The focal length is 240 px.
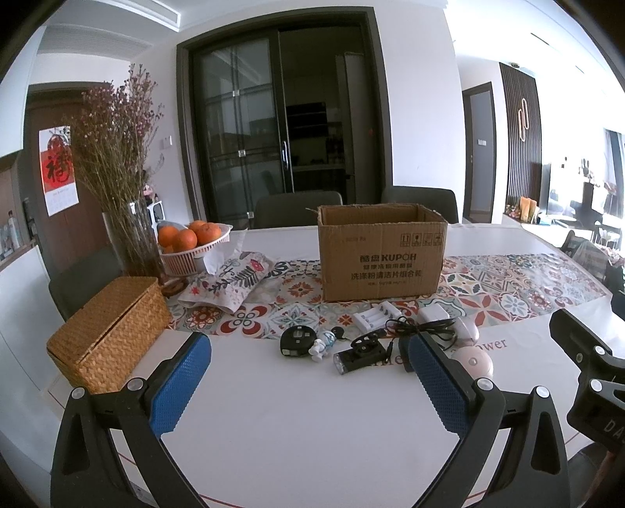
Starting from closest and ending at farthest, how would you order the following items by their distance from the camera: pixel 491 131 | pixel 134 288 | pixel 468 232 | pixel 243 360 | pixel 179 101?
pixel 243 360
pixel 134 288
pixel 468 232
pixel 179 101
pixel 491 131

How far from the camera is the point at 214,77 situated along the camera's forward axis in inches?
53.53

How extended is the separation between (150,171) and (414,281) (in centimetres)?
215.7

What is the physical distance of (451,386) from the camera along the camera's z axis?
0.212 ft

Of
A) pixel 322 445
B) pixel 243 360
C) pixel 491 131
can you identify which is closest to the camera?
pixel 322 445

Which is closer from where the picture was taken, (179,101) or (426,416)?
(426,416)

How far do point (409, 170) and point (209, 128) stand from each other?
1561mm

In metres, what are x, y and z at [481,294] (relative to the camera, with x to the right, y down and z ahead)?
(0.365, 0.060, 0.415)

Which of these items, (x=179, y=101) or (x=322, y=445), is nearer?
(x=322, y=445)

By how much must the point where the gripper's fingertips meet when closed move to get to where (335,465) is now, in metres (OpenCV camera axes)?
(0.027, 0.176, 0.057)

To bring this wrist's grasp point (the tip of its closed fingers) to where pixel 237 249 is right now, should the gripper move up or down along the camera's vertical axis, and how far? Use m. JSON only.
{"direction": "up", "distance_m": 0.073}

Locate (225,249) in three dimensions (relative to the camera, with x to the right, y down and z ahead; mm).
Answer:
(-173, -34, 472)

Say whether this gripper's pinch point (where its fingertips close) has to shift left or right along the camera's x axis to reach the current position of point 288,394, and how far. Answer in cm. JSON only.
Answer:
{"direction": "left", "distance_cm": 2.7}

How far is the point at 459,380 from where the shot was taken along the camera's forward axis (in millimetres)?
64

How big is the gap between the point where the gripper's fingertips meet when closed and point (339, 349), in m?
0.237

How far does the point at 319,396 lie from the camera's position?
0.274 meters

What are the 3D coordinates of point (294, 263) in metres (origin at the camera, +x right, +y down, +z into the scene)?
(-0.040, -0.006, 0.622)

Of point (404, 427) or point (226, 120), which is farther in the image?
point (226, 120)

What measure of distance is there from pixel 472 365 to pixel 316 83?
6.420ft

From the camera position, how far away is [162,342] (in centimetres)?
37.2

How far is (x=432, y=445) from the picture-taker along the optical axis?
0.606 feet

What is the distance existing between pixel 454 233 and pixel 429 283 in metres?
0.439

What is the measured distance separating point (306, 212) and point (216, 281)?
1.862 ft

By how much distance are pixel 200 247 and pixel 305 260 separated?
281 millimetres

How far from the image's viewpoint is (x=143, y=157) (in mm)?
422

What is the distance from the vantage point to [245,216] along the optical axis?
1904 millimetres

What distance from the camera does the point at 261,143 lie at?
161.2cm
